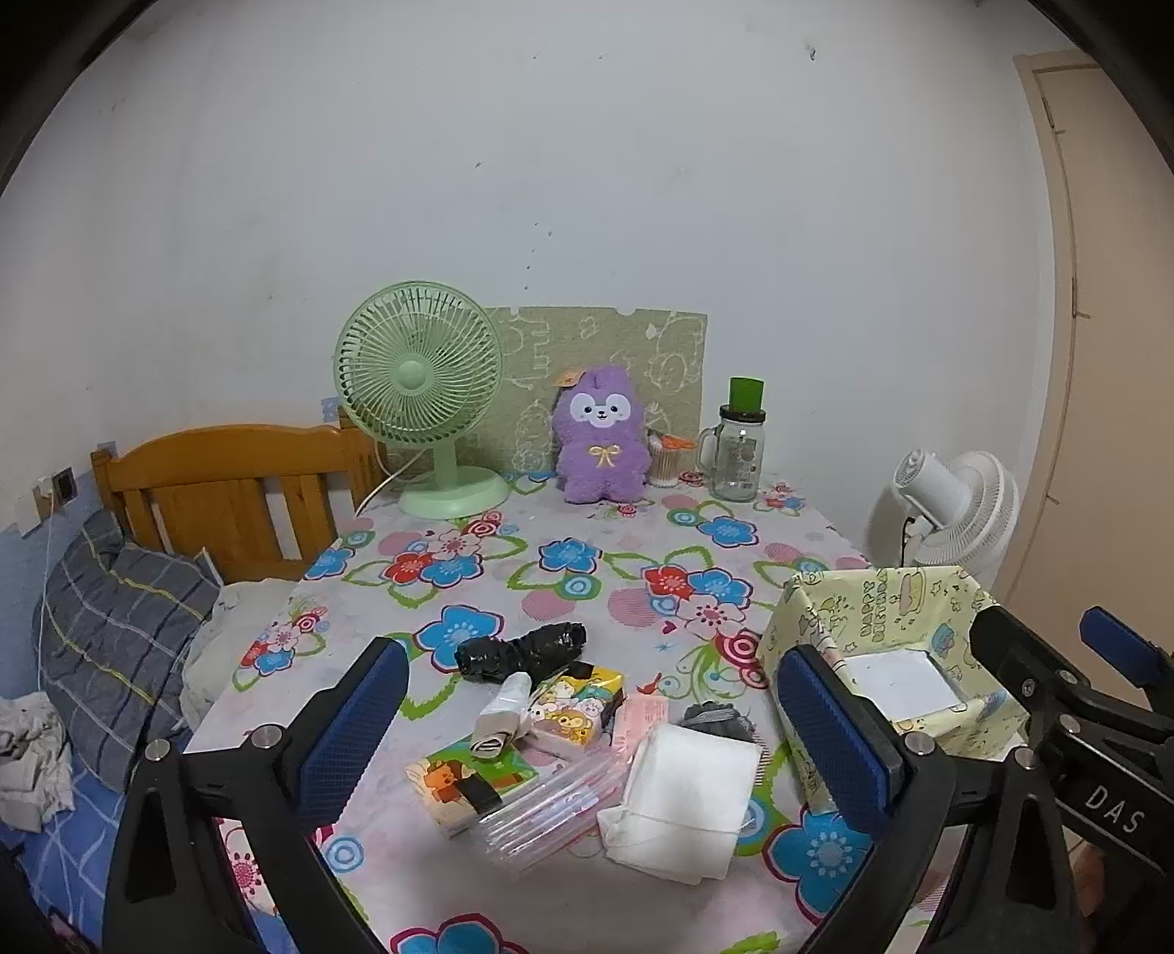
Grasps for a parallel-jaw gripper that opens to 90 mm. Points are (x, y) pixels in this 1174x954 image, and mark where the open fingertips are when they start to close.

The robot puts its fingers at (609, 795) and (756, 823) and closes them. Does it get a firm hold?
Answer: Yes

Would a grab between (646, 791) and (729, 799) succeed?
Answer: No

